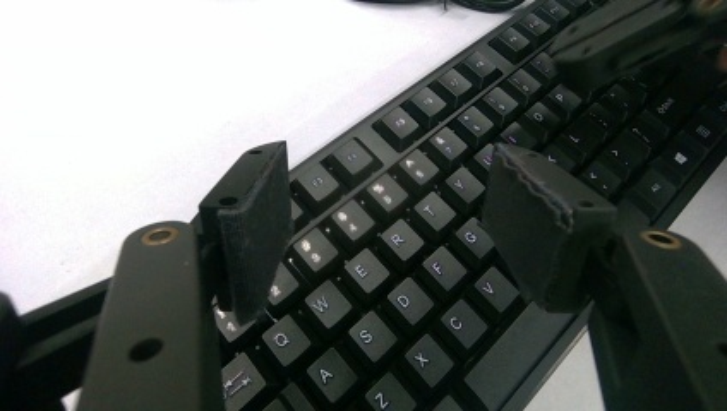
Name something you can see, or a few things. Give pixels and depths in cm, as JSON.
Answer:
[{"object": "keyboard", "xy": [446, 213], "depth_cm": 15.3}]

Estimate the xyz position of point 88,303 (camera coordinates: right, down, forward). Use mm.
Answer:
(-53, 19, 70)

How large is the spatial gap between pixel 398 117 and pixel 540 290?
0.107 metres

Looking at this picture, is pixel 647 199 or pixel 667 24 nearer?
pixel 667 24

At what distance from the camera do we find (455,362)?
0.437ft

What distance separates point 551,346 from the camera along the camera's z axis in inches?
5.48

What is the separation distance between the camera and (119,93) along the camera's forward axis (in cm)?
19.1

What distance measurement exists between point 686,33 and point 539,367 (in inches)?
5.19

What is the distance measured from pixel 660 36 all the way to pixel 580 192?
0.339ft

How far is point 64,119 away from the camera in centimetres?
18.3

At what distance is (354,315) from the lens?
137 millimetres

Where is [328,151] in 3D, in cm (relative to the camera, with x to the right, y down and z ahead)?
(-1.6, -2.4, 16.4)

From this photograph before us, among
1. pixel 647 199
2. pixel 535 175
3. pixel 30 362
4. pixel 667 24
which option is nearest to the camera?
pixel 30 362

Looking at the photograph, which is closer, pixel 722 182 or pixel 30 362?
pixel 30 362

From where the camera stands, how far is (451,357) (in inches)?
5.26

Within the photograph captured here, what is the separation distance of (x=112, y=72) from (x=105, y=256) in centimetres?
10.4

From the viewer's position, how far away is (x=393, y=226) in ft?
0.488

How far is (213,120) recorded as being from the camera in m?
0.188
